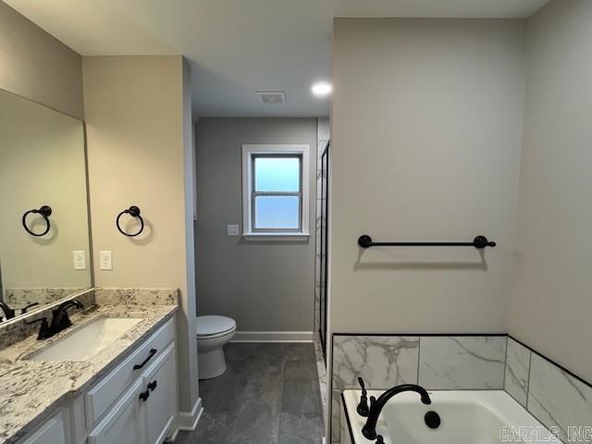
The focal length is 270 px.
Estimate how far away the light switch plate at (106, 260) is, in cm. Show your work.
Edge pixels: (105, 250), (106, 270)
Real size ≈ 12.9 cm
Size in pixels = √((106 - 105)² + (270 - 250)²) = 20 px
Depth = focal length × real size / size in pixels = 270 × 12.9 / 20 = 174.2 cm
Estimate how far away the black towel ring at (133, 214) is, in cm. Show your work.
Edge pixels: (131, 205), (131, 237)
Real size ≈ 19.8 cm
Size in pixels = 237 - 205 = 32 px
Depth = focal length × real size / size in pixels = 270 × 19.8 / 32 = 167.1 cm
